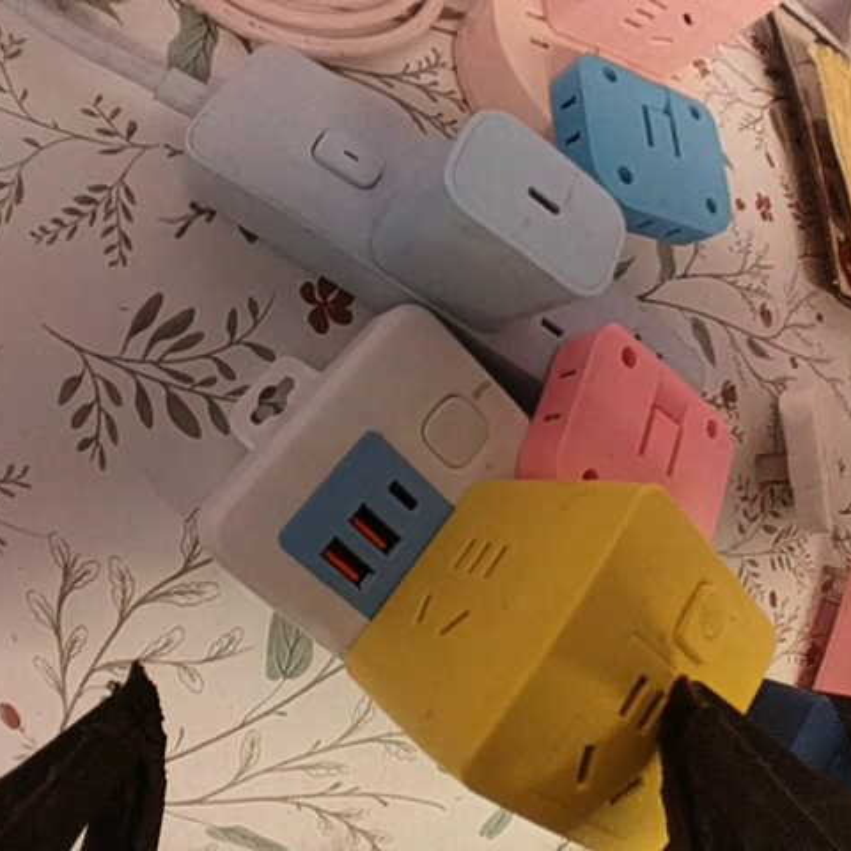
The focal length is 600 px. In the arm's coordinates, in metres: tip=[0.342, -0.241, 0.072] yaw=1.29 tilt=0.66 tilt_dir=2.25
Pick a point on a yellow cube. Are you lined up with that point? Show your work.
Yellow cube: pixel (527, 651)
Where the gripper would land if it went straight down: (412, 723)
Gap right in the image ≈ 0.012 m
Gap up in the image ≈ 0.016 m
Image right, in the arm's axes = (cos(yaw), sin(yaw)) = (cos(1.29), sin(1.29)) = (0.277, 0.961)
Image up, in the arm's axes = (-sin(yaw), cos(yaw)) = (-0.961, 0.277)
Move = gap right × image right + gap up × image up = 0.012 × (0.277, 0.961) + 0.016 × (-0.961, 0.277) = (-0.012, 0.016) m
New position = tip + move = (0.342, -0.241) + (-0.012, 0.016) = (0.330, -0.225) m
Length of the move = √((-0.012)² + 0.016²) = 0.02000 m
Lined up (within 0.02 m)? 0.02000 ≥ 0.02, so no
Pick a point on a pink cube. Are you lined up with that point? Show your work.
Pink cube: pixel (617, 417)
Where the gripper would land if it went straight down: (412, 723)
Gap right in the image ≈ 0.068 m
Gap up in the image ≈ 0.056 m
Image right, in the arm's axes = (cos(yaw), sin(yaw)) = (cos(1.29), sin(1.29)) = (0.277, 0.961)
Image up, in the arm's axes = (-sin(yaw), cos(yaw)) = (-0.961, 0.277)
Move = gap right × image right + gap up × image up = 0.068 × (0.277, 0.961) + 0.056 × (-0.961, 0.277) = (-0.035, 0.081) m
New position = tip + move = (0.342, -0.241) + (-0.035, 0.081) = (0.307, -0.160) m
Length of the move = √((-0.035)² + 0.081²) = 0.088 m
Lined up (within 0.02 m)? 0.088 ≥ 0.02, so no
